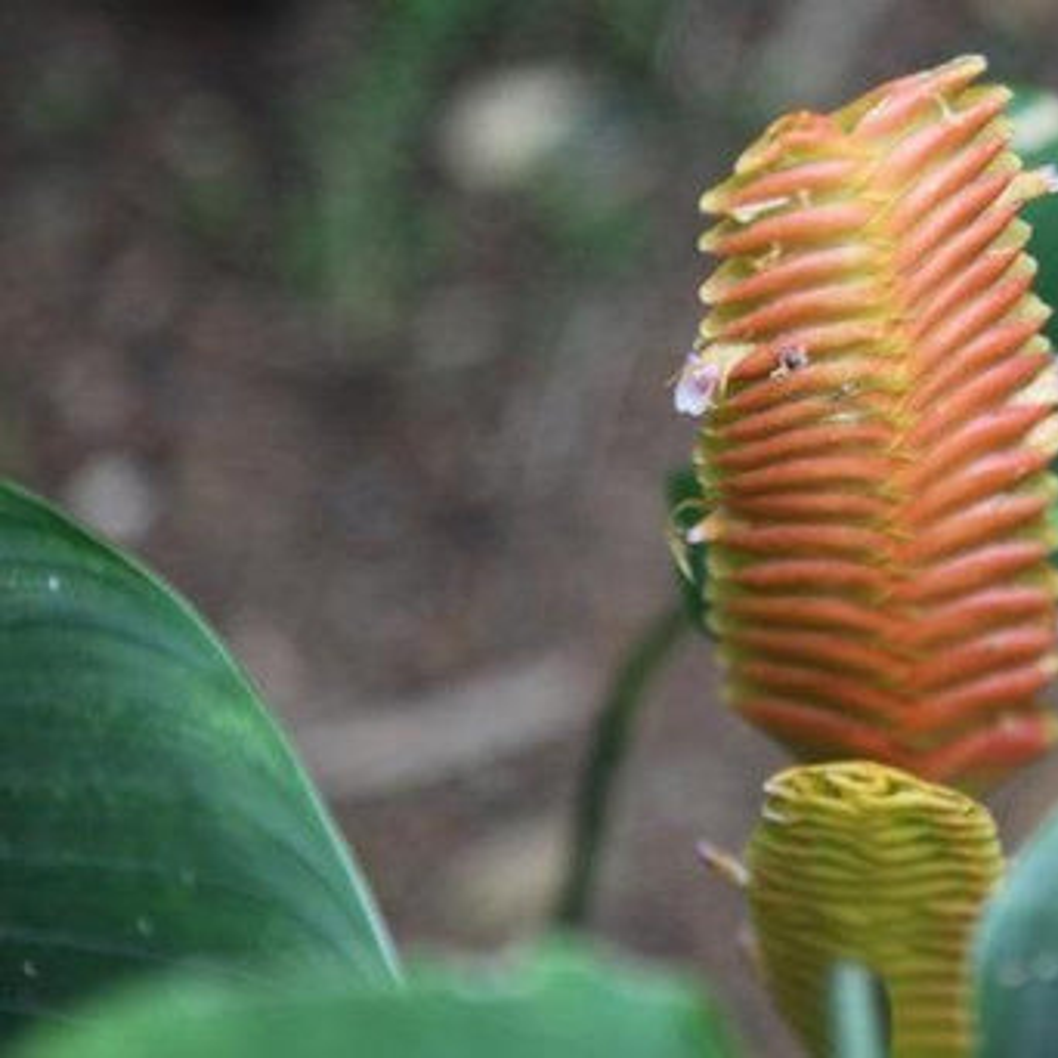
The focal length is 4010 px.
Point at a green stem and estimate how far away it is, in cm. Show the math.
Location: (610, 762)
Edges: (561, 923), (669, 607)
Size in pixels = √((669 - 561)² + (923 - 607)²) = 334 px
Physical size ≈ 7.2 cm
Distance from the camera = focal length × physical size / size in pixels = 4010 × 7.2 / 334 = 86.4 cm
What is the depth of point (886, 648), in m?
0.624
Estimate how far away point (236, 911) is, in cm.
62.9
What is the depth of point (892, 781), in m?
0.619
